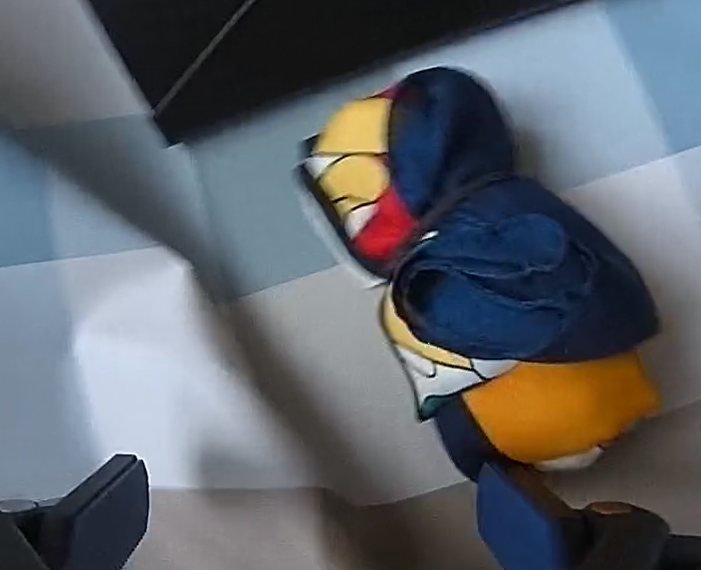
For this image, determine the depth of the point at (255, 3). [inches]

Maybe 6.8 in.

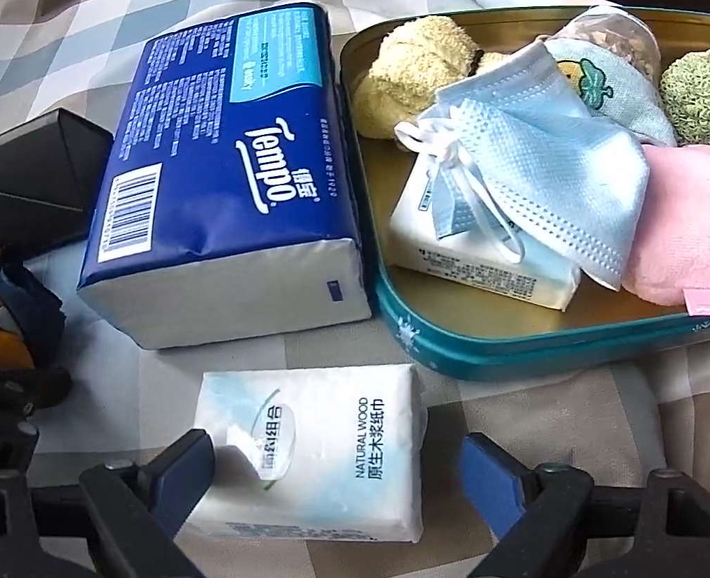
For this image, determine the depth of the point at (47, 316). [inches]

Maybe 7.7 in.

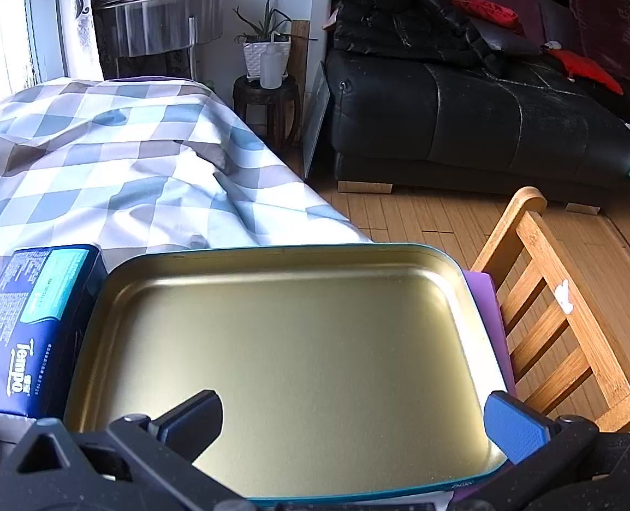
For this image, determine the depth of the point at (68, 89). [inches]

Maybe 25.0 in.

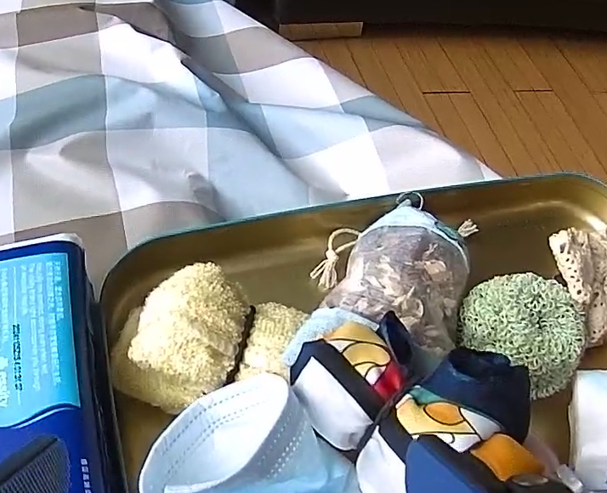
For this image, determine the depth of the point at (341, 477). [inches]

Maybe 8.0 in.

